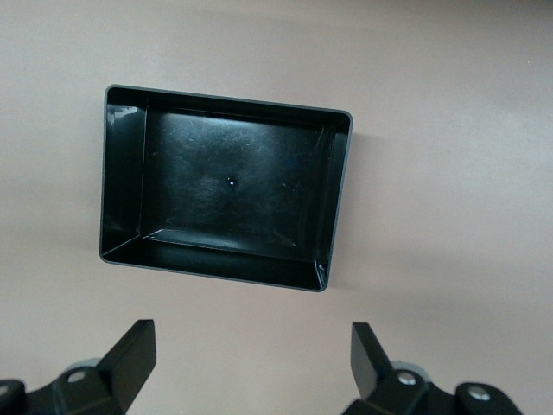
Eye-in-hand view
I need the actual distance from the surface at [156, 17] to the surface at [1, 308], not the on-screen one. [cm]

Around 57.0 cm.

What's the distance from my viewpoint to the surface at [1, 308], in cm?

The depth is 59.4 cm.

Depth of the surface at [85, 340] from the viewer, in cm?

59.6 cm or so.

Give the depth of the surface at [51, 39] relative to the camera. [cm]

The camera is 51.9 cm from the surface at [51, 39].

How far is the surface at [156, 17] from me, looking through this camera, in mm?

Roughly 506 mm.

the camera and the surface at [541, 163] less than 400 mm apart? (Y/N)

N

